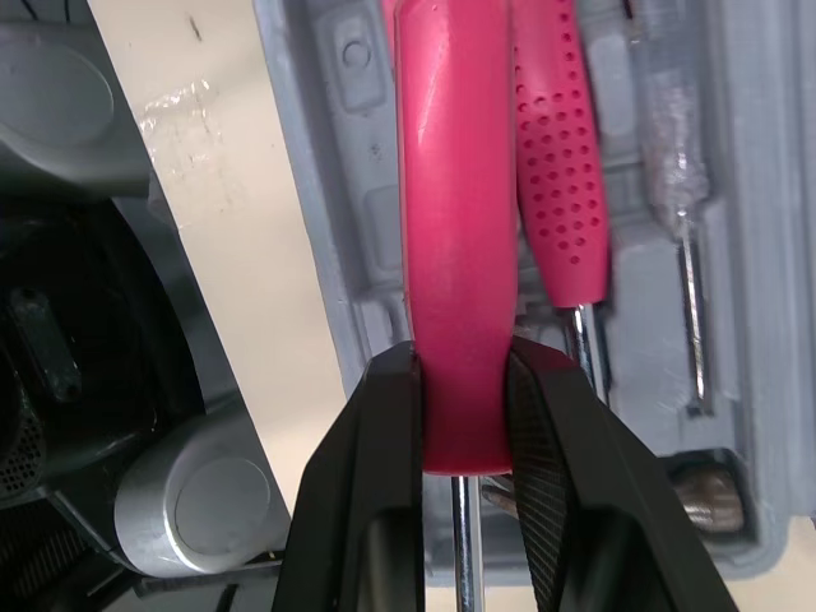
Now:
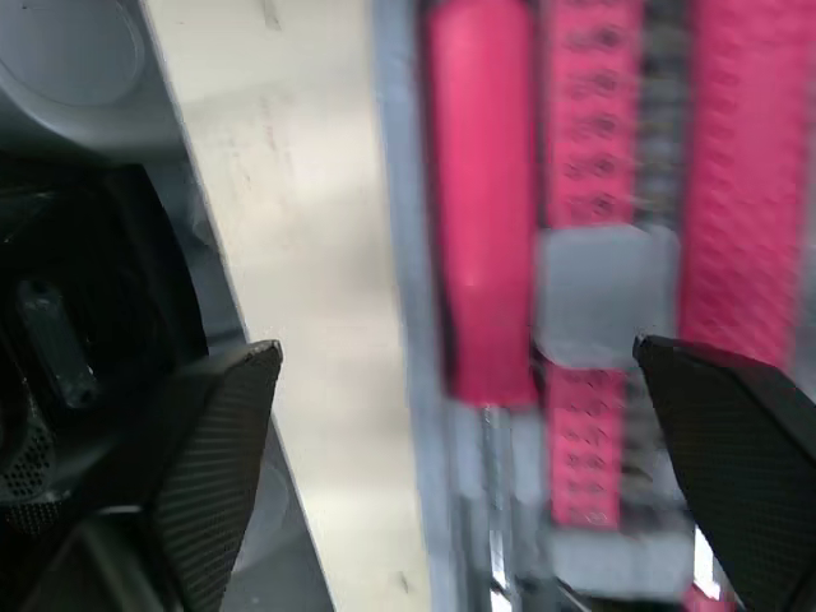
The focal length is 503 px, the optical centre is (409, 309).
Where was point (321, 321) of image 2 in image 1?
[260, 270]
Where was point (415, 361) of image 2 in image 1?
[329, 278]
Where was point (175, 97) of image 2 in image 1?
[128, 102]
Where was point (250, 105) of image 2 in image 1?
[186, 99]
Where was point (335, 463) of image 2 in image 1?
[287, 400]
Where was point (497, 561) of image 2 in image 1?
hidden
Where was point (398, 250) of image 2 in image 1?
[303, 186]
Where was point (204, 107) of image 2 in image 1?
[151, 106]
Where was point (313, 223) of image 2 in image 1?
[244, 187]
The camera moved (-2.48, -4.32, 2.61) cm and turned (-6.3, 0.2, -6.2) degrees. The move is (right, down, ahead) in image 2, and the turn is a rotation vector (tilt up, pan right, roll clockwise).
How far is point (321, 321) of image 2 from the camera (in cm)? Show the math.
In image 1: (260, 270)
Lens distortion: small
Corrected for the turn = (260, 270) rotated by (6.3, -0.2, 6.2) degrees = (264, 197)
Parallax in y = 197 - 321 = -124 px
Pixels from centre = 197 - 309 = -112 px
Depth = (focal length * move down - pixels from centre * move ahead) / parallax = (503 * (-4.32) - (-112) * 2.61) / (-124) = (-2172.96 - (-292.32)) / (-124) = -1880.64 / (-124) = 15.2 cm
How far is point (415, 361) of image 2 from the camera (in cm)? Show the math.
In image 1: (329, 278)
Lens distortion: small
Corrected for the turn = (329, 278) rotated by (6.3, -0.2, 6.2) degrees = (333, 213)
Parallax in y = 213 - 361 = -148 px
Pixels from centre = 213 - 309 = -96 px
Depth = (focal length * move down - pixels from centre * move ahead) / parallax = (503 * (-4.32) - (-96) * 2.61) / (-148) = (-2172.96 - (-250.56)) / (-148) = -1922.4 / (-148) = 13.0 cm
